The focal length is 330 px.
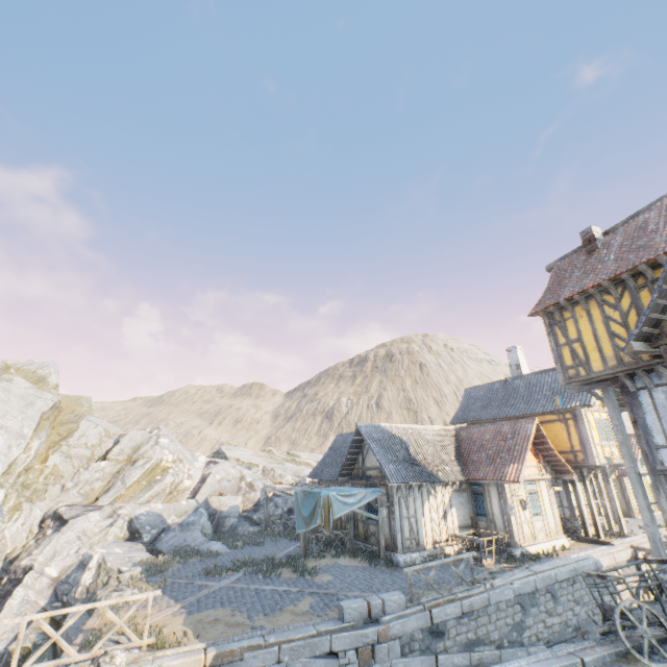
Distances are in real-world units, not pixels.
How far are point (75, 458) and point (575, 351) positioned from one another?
30616 mm

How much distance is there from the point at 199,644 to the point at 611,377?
15.0 m

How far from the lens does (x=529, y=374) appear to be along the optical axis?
2388 centimetres

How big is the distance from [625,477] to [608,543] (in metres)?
11.8

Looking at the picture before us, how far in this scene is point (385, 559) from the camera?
15297mm

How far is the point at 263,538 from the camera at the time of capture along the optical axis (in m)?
20.6

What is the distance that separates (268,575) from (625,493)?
27.6 m

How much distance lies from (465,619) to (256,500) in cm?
1894

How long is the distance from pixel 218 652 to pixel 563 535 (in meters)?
19.1

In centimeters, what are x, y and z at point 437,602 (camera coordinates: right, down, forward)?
(334, 868, 1075)

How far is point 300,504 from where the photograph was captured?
652 inches

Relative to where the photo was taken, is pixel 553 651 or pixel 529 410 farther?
pixel 529 410

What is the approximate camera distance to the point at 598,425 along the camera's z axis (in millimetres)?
19438

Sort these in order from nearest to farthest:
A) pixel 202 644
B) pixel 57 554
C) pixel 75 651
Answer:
pixel 75 651
pixel 202 644
pixel 57 554

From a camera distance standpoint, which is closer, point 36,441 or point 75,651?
point 75,651

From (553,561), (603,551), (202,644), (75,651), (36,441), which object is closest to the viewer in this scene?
(75,651)

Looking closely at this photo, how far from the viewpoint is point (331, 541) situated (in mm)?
18969

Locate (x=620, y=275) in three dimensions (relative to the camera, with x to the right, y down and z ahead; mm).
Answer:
(9390, -1892, 10906)

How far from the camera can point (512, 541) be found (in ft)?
52.6

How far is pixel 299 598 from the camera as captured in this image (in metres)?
11.7

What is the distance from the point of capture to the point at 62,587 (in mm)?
16250

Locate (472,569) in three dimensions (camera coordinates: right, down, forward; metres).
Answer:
(5.00, 8.48, 11.98)
